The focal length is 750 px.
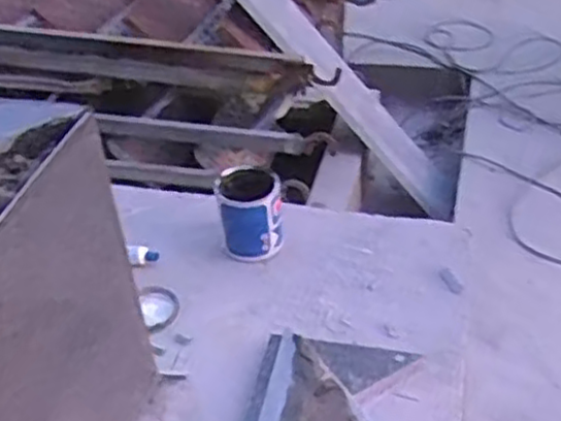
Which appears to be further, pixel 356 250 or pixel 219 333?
pixel 356 250

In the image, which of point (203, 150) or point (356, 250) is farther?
point (203, 150)

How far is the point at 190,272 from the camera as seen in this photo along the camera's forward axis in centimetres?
122.7

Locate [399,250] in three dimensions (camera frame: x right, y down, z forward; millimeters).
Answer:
(193, 64, 1232)

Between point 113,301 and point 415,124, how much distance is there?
2218 mm

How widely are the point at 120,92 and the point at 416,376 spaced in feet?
5.904

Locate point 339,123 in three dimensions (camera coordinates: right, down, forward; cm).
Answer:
(19.0, -28.0, 243.8)

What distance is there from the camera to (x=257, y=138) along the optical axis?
7.515 feet

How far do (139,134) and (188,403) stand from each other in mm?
1559

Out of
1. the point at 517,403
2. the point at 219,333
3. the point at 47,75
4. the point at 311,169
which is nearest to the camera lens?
the point at 219,333

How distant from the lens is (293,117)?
2.513 meters

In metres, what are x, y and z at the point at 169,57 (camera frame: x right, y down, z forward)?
(-0.362, -0.501, 2.455)

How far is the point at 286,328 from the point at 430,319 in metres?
0.215

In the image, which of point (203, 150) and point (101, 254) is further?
point (203, 150)

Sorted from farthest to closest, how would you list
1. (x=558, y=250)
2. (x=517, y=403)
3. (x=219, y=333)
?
(x=558, y=250), (x=517, y=403), (x=219, y=333)

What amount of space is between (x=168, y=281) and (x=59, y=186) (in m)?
0.500

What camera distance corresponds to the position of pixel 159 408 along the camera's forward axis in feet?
3.312

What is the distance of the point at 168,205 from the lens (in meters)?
1.404

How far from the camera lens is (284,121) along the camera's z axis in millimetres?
2522

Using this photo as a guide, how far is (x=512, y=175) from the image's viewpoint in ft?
7.993

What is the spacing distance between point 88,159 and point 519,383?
1279mm

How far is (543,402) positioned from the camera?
5.495 ft

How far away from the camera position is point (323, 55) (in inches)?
94.36
